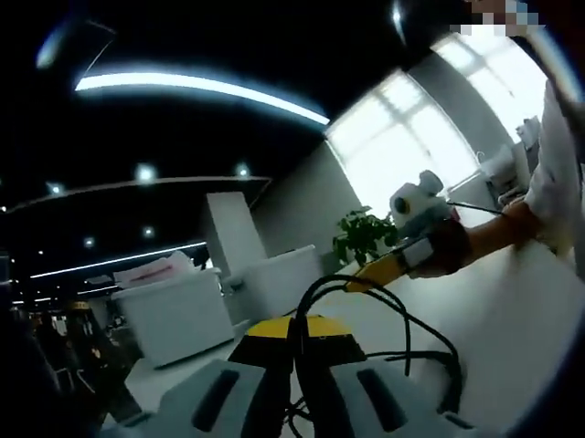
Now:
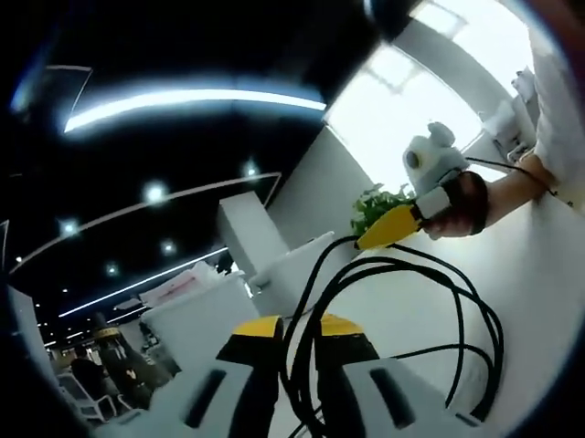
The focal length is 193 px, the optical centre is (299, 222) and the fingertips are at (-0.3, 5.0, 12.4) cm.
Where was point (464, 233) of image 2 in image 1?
[441, 274]
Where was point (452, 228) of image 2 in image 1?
[430, 272]
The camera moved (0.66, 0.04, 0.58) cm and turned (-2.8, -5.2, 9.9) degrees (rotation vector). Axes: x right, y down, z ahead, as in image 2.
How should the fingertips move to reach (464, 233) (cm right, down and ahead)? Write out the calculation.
Same point in image 1: (441, 274)
Lens distortion: too large to triangulate
Estimated depth ~ 16.0 cm
Right of the camera ~ 19.0 cm
Down from the camera ~ 1.2 cm
Offset = (right, down, depth) - fingertips = (19.0, 1.2, 16.0) - (-0.3, 5.0, 12.4) = (19.3, -3.8, 3.6) cm
Between the fingers? no
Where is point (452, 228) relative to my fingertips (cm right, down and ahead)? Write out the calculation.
Same point in image 1: (430, 272)
Lens distortion: too large to triangulate
Estimated depth ~ 15.9 cm
Right of the camera ~ 16.4 cm
Down from the camera ~ 0.7 cm
Offset = (right, down, depth) - fingertips = (16.4, 0.7, 15.9) - (-0.3, 5.0, 12.4) = (16.7, -4.3, 3.5) cm
Between the fingers? no
